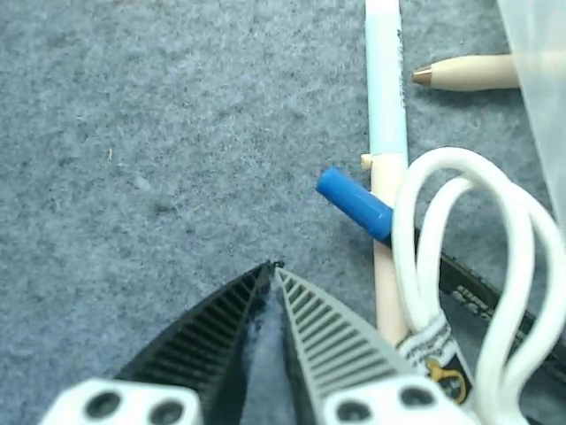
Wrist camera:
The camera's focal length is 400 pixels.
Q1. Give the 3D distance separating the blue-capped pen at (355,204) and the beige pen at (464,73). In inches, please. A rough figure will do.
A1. Looks like 2 inches.

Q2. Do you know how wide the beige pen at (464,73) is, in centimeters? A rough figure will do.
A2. About 1 centimeter, judging by the image.

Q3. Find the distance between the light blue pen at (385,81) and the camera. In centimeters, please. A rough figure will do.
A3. 13 centimeters.

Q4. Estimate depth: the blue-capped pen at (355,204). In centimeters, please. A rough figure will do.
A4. About 12 centimeters.

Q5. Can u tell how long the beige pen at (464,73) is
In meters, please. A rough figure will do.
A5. Looks like 0.03 meters.

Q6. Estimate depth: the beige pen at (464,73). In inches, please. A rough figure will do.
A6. That's 5 inches.

